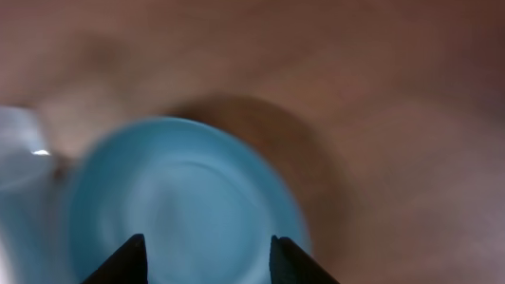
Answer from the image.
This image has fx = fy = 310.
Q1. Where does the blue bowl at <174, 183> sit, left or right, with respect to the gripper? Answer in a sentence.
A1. To reach the blue bowl at <174, 183>, the hand has to go left.

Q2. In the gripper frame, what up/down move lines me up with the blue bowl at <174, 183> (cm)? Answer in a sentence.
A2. The up/down offset of the blue bowl at <174, 183> from the tool axis, in gripper coordinates, is 8 centimetres down.

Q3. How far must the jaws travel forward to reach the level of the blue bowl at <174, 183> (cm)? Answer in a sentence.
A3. The approach-axis offset between the TCP and the blue bowl at <174, 183> is 16 centimetres.

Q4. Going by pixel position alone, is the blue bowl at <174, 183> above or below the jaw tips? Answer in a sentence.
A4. In the picture, the blue bowl at <174, 183> is above the jaw tips.

